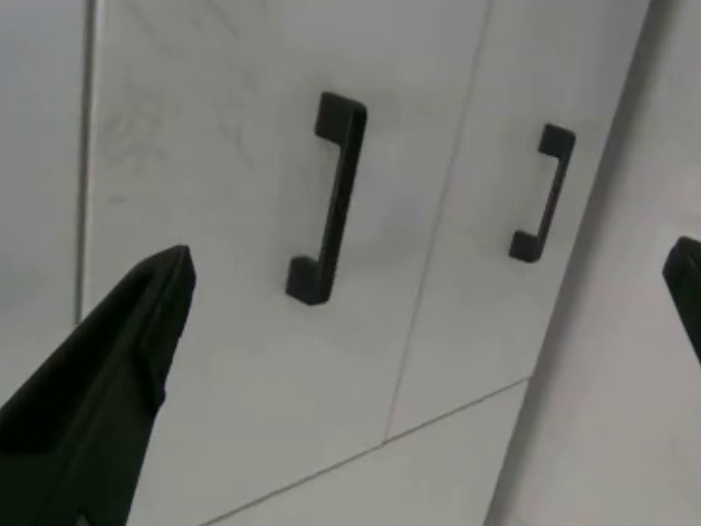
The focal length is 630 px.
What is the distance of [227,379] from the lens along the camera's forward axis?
30.2 centimetres

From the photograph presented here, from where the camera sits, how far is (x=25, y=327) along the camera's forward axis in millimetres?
236

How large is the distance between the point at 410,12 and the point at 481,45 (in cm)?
5.6

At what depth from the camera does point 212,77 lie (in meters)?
0.25

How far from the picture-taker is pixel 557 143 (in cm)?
41.6

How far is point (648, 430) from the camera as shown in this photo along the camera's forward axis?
605mm

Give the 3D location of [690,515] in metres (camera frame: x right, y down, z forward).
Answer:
(0.333, 0.247, 0.580)

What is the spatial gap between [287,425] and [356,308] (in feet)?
0.24

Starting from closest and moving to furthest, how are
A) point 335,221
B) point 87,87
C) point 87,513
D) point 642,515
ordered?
1. point 87,513
2. point 87,87
3. point 335,221
4. point 642,515

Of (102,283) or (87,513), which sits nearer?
(87,513)

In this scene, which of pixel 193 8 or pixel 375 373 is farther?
pixel 375 373

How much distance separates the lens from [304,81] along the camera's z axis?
0.912ft

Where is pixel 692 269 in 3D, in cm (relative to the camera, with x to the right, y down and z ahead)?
(6.7, 0.1, 11.8)

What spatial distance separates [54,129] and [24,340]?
0.08m

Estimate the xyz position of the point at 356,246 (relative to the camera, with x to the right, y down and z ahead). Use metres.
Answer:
(0.004, -0.008, 0.328)

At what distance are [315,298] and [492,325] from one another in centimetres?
17.9

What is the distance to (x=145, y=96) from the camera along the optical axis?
9.33 inches

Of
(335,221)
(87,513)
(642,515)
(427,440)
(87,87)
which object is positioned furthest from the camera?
(642,515)

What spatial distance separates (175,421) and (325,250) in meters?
0.10

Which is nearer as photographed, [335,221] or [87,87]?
[87,87]

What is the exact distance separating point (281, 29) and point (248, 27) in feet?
0.05

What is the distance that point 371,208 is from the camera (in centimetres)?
32.6

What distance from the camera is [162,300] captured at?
113mm
